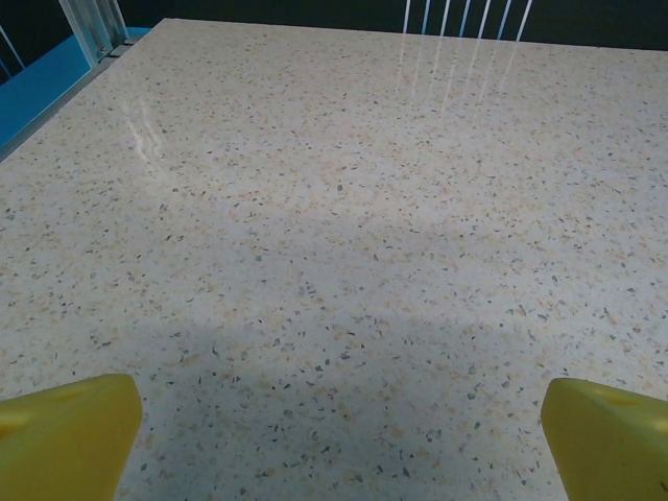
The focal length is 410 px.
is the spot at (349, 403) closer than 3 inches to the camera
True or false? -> false
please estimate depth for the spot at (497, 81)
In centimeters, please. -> 34.0 centimeters
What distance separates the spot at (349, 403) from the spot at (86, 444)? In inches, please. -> 4.1 inches
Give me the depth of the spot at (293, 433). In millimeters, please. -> 154 millimeters
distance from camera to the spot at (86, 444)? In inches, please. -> 3.0 inches
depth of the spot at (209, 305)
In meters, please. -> 0.191 meters
